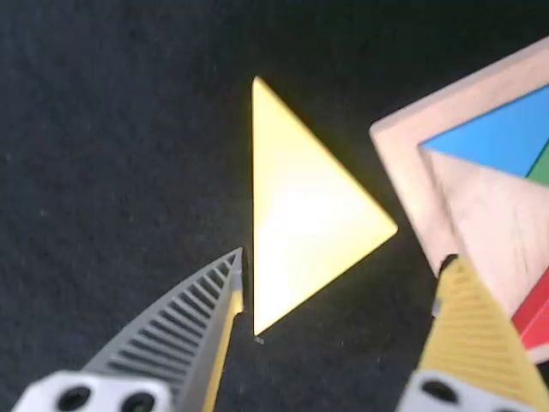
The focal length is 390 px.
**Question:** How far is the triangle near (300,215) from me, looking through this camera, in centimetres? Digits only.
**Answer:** 12.8

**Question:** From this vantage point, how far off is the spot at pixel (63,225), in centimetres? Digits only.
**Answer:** 14.0

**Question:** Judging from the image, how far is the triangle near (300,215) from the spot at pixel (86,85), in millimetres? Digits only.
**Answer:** 78

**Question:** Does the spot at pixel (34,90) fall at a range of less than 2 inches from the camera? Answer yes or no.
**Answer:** no

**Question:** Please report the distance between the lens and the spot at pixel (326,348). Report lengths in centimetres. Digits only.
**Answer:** 16.2

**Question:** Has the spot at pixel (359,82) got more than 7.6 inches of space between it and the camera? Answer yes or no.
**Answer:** no

